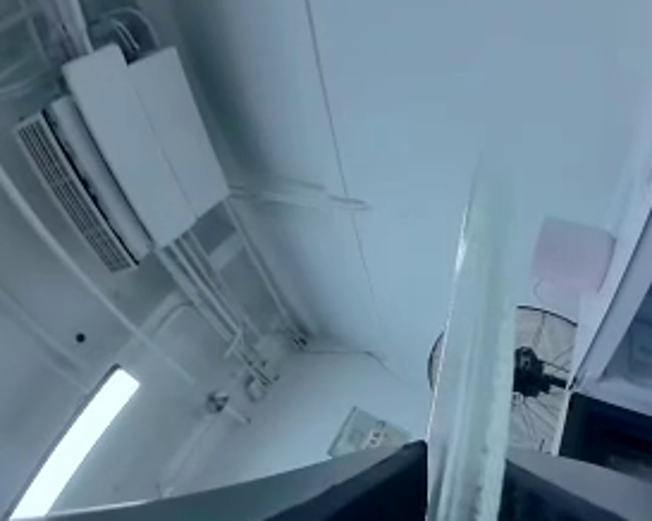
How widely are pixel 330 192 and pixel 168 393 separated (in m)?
1.883

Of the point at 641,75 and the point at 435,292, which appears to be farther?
the point at 435,292

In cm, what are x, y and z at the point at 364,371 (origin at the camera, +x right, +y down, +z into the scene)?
(31.5, 100.6, 319.1)

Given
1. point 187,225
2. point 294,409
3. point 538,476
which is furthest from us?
point 294,409

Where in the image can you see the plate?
(459,362)

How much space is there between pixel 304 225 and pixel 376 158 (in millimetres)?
764

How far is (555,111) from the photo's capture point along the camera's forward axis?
888 millimetres

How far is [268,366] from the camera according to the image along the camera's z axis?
3.320m

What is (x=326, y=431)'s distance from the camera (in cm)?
292.1

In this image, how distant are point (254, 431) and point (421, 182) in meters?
2.659

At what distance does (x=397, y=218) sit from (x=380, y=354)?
1.528 meters

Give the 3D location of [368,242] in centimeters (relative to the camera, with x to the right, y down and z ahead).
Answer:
(22.4, -9.6, 192.2)

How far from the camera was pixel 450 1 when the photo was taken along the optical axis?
0.884 m

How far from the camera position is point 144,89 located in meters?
1.559

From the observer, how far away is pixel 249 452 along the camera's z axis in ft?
9.722

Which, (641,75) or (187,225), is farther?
(187,225)

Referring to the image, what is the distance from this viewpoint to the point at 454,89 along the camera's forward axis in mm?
1072

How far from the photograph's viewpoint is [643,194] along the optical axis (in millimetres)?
265
